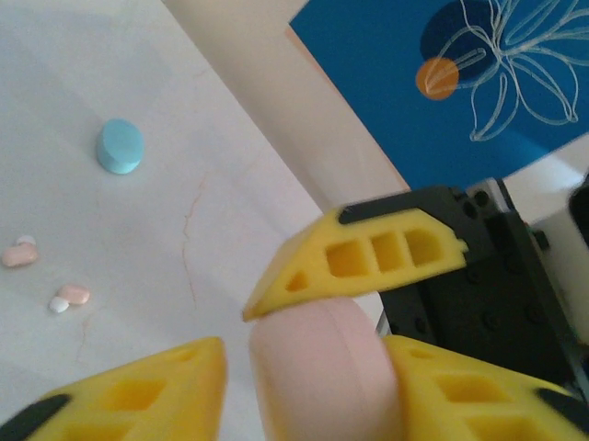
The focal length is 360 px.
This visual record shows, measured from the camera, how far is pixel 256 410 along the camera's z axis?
0.352 metres

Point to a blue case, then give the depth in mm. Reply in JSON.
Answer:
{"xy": [120, 145], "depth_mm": 366}

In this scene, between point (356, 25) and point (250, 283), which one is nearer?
point (250, 283)

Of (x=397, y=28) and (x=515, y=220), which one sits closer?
(x=515, y=220)

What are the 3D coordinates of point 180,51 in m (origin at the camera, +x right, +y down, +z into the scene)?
(-0.181, -0.267, 0.570)

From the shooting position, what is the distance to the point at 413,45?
547 mm

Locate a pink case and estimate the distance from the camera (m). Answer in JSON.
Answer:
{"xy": [317, 367], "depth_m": 0.073}

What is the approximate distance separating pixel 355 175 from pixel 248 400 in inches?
17.04

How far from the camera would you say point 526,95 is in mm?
514

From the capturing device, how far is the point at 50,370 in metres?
0.254

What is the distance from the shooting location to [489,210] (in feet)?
0.403

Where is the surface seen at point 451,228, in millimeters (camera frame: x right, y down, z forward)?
(49, 3, 112)

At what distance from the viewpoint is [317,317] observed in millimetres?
83

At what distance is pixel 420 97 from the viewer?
1.873ft

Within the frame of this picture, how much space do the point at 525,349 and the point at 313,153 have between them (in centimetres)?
59.2

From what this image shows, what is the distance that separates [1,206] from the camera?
11.18 inches

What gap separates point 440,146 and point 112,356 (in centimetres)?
53.6

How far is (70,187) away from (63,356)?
0.496ft

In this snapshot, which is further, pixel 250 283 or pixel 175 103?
pixel 175 103
